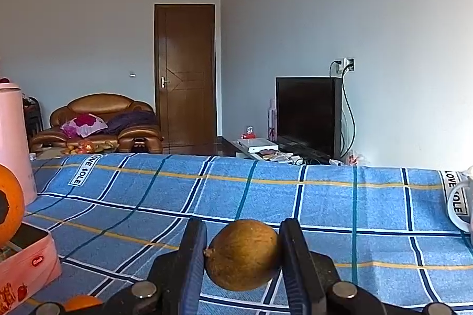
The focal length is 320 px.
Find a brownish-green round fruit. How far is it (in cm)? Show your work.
Position in the image: (243, 258)
Edge pixels: (216, 284), (272, 228)
Size in pixels = √((272 - 216)² + (284 - 228)²) = 79 px
Real size ≈ 2.8 cm
Distance = focal length · real size / size in pixels = 320 · 2.8 / 79 = 11.3 cm
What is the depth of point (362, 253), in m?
0.329
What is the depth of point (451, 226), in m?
0.352
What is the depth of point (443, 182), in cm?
40.2
